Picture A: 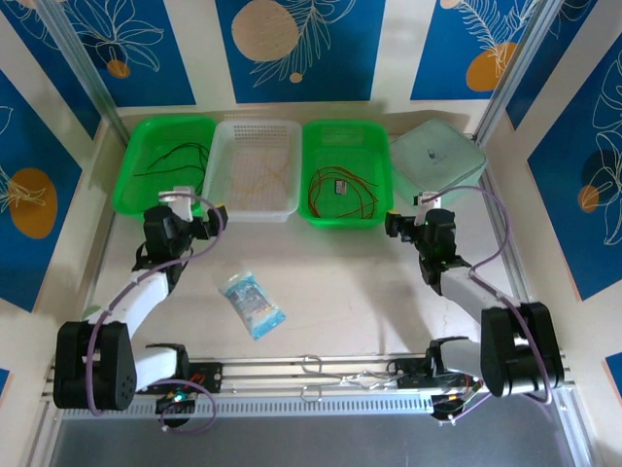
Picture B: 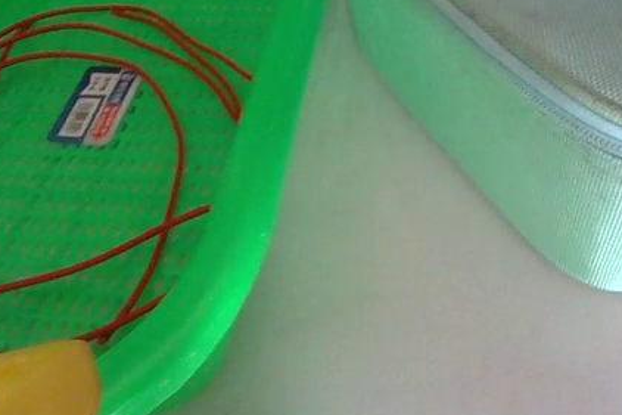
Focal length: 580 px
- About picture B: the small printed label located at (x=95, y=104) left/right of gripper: left
